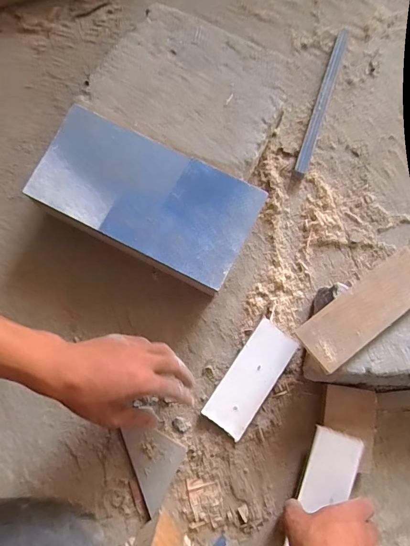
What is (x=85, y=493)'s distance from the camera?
44.3 centimetres

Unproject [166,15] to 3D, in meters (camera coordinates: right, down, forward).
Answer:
(-0.054, -0.359, 0.510)

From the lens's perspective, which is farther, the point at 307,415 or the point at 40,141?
the point at 40,141

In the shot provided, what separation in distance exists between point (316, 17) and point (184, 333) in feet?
1.820

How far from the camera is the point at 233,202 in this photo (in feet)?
1.452

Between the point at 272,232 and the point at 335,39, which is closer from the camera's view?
the point at 272,232

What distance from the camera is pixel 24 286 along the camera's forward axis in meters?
0.498

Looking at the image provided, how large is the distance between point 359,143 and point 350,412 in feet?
1.264

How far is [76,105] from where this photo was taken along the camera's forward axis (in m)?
0.470

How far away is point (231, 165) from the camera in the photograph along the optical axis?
0.467 meters

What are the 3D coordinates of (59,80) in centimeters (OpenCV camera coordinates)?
(-22.5, -29.7, 56.5)

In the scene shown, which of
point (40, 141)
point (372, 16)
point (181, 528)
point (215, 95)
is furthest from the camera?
point (372, 16)

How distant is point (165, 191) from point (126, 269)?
129 millimetres

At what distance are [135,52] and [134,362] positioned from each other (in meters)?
0.411

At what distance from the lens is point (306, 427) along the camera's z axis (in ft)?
1.525

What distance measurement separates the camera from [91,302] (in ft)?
1.618

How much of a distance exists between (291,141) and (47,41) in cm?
41.7

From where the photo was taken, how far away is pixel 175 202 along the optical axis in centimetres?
44.3

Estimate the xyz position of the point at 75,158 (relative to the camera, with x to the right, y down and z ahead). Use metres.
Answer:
(-0.162, -0.143, 0.456)

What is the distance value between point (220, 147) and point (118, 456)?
0.409 m

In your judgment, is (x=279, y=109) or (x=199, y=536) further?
(x=279, y=109)

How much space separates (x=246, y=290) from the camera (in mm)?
500

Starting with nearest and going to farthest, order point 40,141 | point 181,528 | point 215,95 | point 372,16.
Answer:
1. point 181,528
2. point 215,95
3. point 40,141
4. point 372,16
